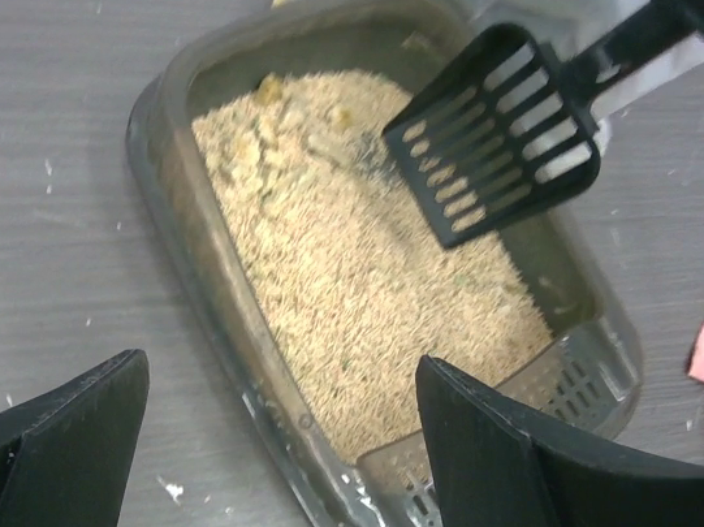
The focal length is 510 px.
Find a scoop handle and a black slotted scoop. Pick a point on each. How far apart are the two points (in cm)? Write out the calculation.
Scoop handle: at (670, 17), depth: about 20.1 cm
Black slotted scoop: at (491, 146), depth: about 29.5 cm
Gap in the image plane: about 4.1 cm
Depth gap = 29.5 - 20.1 = 9.4 cm
Total distance = sqrt(gap in the image plane^2 + depth gap^2) = sqrt(4.1^2 + 9.4^2) = 10.3 cm
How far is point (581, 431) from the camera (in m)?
0.088
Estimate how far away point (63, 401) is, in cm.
10.1
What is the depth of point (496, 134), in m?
0.290
